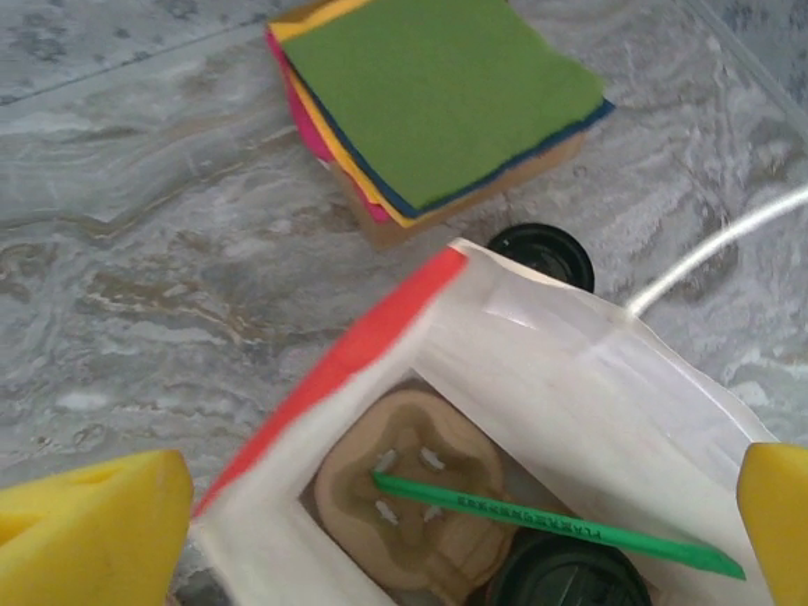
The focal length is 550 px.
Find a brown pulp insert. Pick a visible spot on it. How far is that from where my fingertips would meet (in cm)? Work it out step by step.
Where the fingertips would meet: at (461, 477), depth: about 9.3 cm
Brown pulp insert: at (413, 539), depth: about 36.6 cm
Ahead = object depth - fingertip depth = 36.6 - 9.3 = 27.3 cm
Right of the fingertips: about -2.8 cm
Down from the fingertips: about 14.5 cm
Total distance = sqrt(ahead^2 + right^2 + down^2) = sqrt(27.3^2 + (-2.8)^2 + 14.5^2) = 31.0 cm
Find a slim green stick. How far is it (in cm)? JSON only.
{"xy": [558, 522], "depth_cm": 29.2}
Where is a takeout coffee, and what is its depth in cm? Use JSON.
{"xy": [565, 578], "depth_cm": 28.1}
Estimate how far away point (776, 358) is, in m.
0.455
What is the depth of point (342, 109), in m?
0.436
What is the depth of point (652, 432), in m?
0.213
